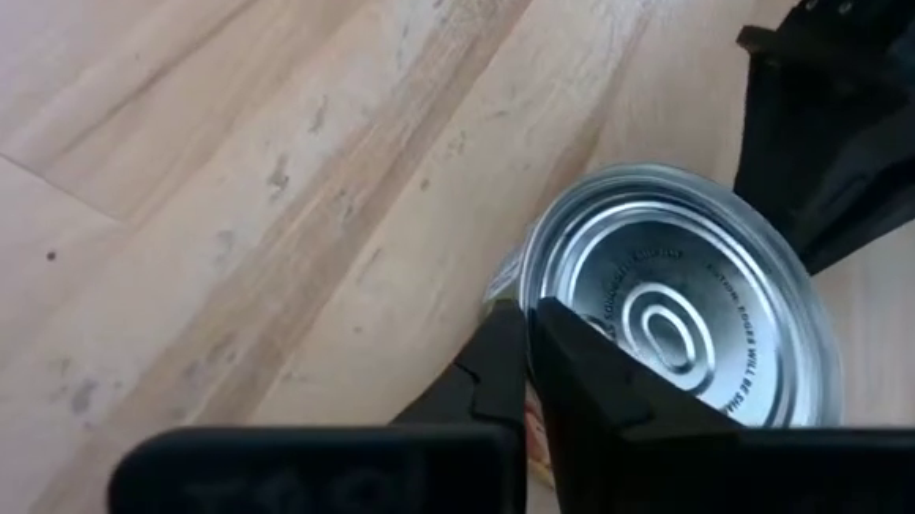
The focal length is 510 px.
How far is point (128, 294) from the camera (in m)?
0.095
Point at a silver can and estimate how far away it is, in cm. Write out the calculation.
Pixel: (653, 253)
Opposite edges: (545, 212), (836, 356)
Size in the image = sqrt((836 - 545)**2 + (356 - 212)**2) = 325 px
Real size ~ 7.4 cm
Depth = focal length * real size / size in the image = 510 * 7.4 / 325 = 11.6 cm
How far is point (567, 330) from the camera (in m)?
0.086
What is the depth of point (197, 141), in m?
0.107
